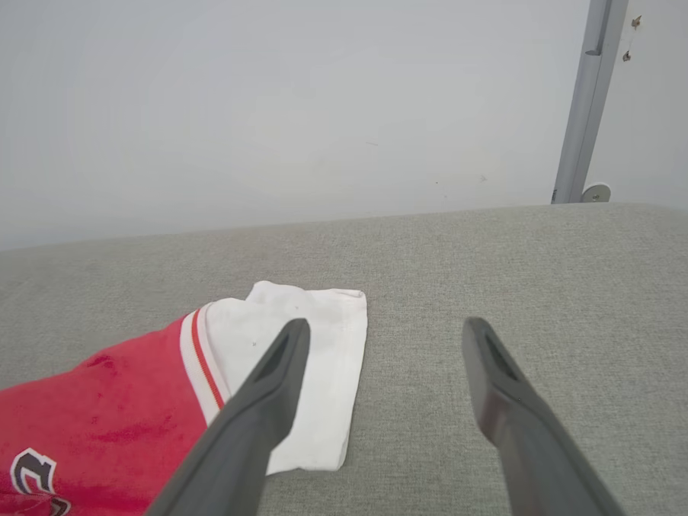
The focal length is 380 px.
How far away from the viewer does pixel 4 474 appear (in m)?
0.198

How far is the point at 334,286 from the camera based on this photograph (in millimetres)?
319

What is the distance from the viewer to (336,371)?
0.249 meters

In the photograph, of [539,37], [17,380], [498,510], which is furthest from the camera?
[539,37]

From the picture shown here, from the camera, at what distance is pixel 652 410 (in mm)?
202

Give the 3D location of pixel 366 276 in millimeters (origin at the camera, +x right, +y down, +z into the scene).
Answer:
(20, 16, 325)

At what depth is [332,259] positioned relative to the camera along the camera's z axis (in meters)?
0.352

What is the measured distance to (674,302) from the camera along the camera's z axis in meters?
0.256

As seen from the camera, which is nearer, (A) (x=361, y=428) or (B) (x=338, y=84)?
(A) (x=361, y=428)

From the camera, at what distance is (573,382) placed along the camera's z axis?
22.2cm

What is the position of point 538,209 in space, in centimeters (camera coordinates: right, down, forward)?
(20.1, -4.9, 37.4)

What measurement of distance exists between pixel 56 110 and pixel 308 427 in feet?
1.776

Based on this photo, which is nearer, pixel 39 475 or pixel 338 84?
pixel 39 475

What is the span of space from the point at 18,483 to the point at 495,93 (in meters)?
0.537

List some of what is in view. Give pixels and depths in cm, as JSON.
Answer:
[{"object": "pale wall", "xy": [234, 105], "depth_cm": 49.1}]

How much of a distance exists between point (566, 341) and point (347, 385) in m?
0.151

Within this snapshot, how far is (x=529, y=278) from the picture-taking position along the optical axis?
29.3 cm

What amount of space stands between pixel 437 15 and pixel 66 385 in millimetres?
469
